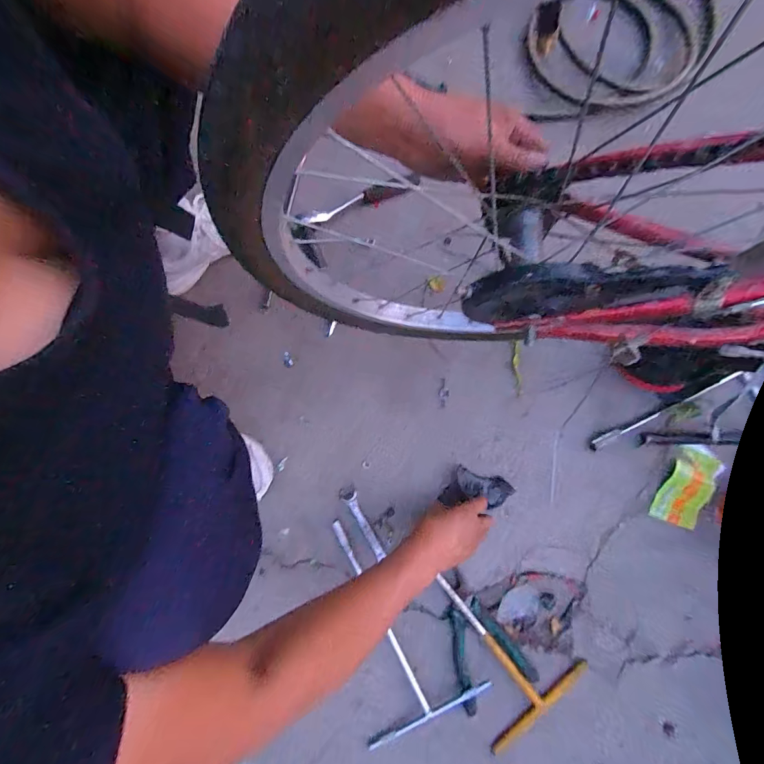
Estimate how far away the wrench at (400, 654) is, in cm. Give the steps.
Opposite edges: (332, 524), (486, 690)
True span parallel to the image plane ≈ 33.0 cm
Apparent span = sqrt((486 - 332)^2 + (690 - 524)^2) = 226 px
Focal length ≈ 370 px
Depth = focal length * true span / apparent span = 370 * 33.0 / 226 = 54.0 cm
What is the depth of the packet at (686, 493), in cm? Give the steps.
Opposite edges: (706, 447), (669, 524)
True span parallel to the image plane ≈ 13.3 cm
Apparent span = sqrt((706 - 669)^2 + (524 - 447)^2) = 85 px
Depth = focal length * true span / apparent span = 370 * 13.3 / 85 = 57.9 cm
